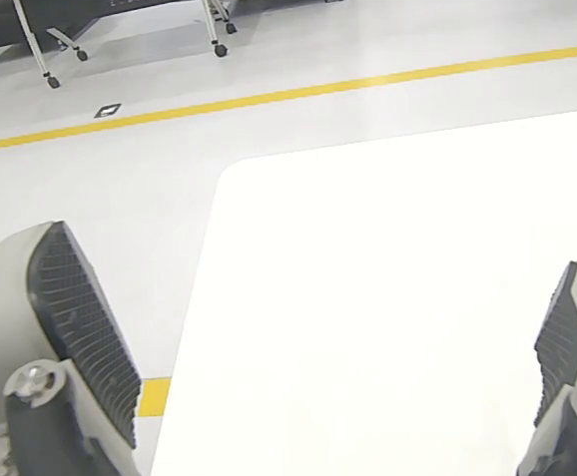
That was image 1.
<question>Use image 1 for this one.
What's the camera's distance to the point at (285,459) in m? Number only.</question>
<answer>0.29</answer>
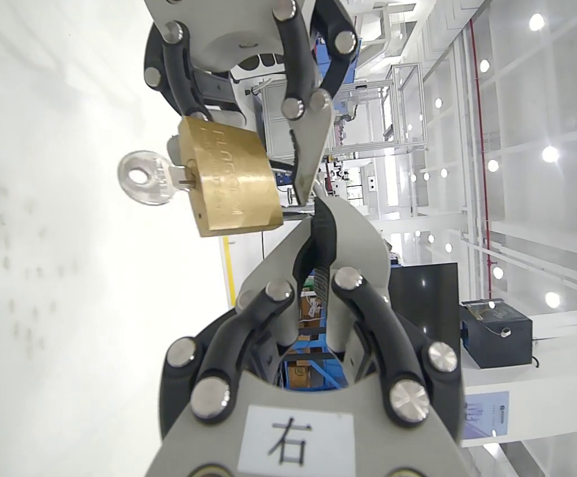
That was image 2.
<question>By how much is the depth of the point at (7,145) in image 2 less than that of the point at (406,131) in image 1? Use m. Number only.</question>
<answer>1.59</answer>
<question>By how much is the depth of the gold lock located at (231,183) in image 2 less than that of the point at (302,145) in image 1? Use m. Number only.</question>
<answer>1.73</answer>
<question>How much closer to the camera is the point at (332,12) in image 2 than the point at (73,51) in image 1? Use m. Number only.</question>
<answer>3.13</answer>
